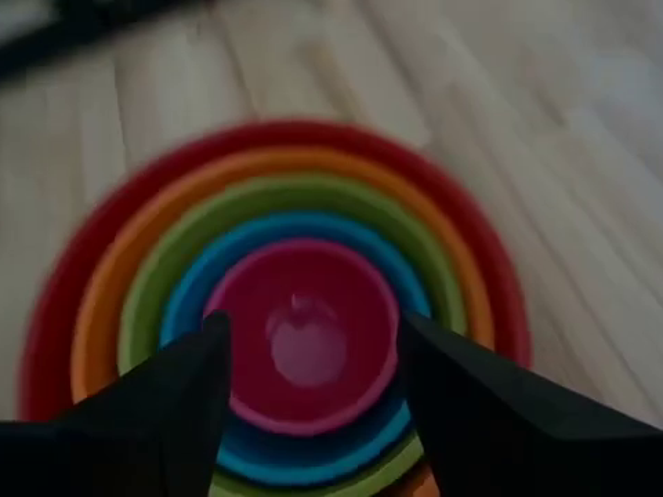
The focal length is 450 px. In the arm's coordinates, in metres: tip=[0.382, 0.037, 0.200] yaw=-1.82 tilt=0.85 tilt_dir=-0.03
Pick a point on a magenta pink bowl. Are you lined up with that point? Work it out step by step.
Magenta pink bowl: at (305, 336)
Where the gripper would land if lowered straight down: (359, 405)
Error right in the picture: about -0.031 m
Error up in the picture: about 0.045 m
Picture right, in the arm's axes = (cos(yaw), sin(yaw)) = (cos(-1.82), sin(-1.82)) = (-0.247, -0.969)
Picture up, in the arm's axes = (-sin(yaw), cos(yaw)) = (0.969, -0.247)
Move = error right * picture right + error up * picture up = -0.031 * (-0.247, -0.969) + 0.045 * (0.969, -0.247) = (0.051, 0.019) m
Goal = tip + move = (0.382, 0.037) + (0.051, 0.019) = (0.433, 0.056) m
Length of the move = sqrt(0.051^2 + 0.019^2) = 0.054 m
Lined up (within 0.02 m)? 0.054 >= 0.02, so no
